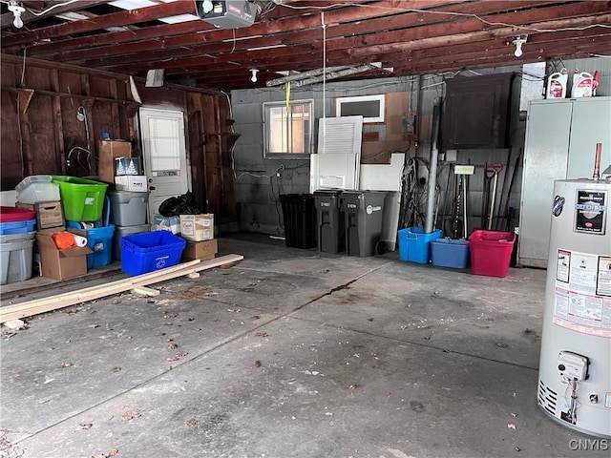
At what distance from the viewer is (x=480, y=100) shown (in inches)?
218

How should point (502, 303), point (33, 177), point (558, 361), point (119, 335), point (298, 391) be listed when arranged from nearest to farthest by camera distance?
point (558, 361), point (298, 391), point (119, 335), point (502, 303), point (33, 177)

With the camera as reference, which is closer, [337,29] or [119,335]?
[119,335]

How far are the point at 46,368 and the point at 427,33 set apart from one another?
422 cm

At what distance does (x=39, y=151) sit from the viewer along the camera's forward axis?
537 cm

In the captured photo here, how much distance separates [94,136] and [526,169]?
5599 millimetres

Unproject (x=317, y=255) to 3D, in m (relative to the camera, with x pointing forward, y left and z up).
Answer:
(6.23, -0.17, -0.37)

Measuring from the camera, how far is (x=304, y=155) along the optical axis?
7328 millimetres

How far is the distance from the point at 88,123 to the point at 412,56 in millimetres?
4291

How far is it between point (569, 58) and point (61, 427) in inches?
240

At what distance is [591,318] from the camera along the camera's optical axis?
204 centimetres

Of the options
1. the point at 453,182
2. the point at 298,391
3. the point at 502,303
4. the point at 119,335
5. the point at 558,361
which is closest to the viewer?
the point at 558,361

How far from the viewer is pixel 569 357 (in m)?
2.09

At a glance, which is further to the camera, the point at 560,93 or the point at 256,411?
the point at 560,93

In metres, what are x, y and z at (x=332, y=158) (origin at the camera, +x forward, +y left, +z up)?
(6.84, -0.43, 1.10)

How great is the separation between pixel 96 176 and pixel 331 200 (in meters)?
3.24

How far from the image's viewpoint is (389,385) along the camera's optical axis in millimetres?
2621

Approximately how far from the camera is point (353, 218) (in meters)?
6.01

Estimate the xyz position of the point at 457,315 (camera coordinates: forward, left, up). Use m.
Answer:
(3.79, -1.32, -0.75)

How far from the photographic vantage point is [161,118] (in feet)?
22.5

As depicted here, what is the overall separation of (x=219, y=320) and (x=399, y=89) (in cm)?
446

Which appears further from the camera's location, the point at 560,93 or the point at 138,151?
the point at 138,151

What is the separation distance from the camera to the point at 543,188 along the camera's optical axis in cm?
512
